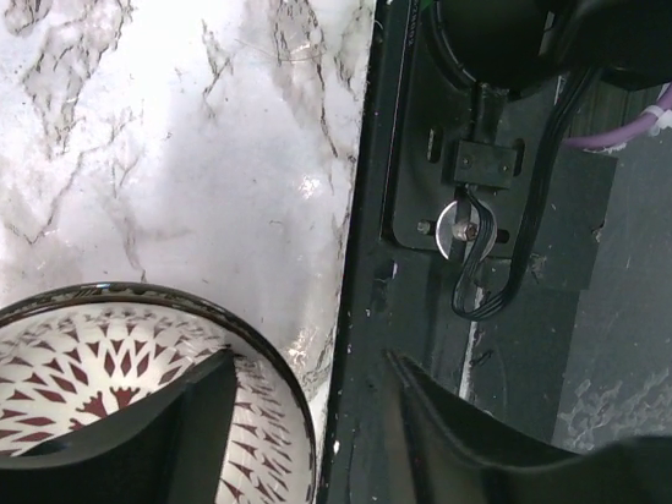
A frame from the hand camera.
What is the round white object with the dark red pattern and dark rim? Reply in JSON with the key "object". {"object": "bowl"}
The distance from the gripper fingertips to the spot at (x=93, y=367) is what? 7.2 cm
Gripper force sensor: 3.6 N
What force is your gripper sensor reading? My gripper force sensor reads 3.6 N.
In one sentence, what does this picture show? It shows a patterned bowl on a marble-look surface beside black equipment with cables, with two dark gripper fingers in the foreground.
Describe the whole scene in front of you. A white bowl with a dark red pattern and a dark rim sits on a white marble-look surface with grey veins, and my dark gripper fingers reach in from the bottom. To the right of the surface is a black edge with a black mounting plate, a round metal fastener and some black cables. A purple cable is also visible near the upper right.
